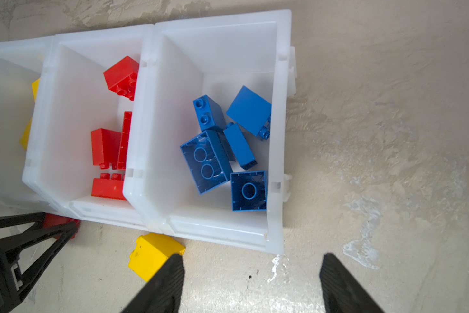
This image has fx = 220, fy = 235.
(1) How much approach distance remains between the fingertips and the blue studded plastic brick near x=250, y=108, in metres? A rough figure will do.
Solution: 0.14
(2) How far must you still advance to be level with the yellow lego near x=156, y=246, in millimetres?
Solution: 92
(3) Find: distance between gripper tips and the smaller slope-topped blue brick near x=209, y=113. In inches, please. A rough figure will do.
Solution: 6
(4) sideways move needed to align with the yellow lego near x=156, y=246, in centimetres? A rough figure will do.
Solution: 10 left
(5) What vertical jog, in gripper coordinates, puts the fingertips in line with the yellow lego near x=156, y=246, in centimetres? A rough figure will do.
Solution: 10 down
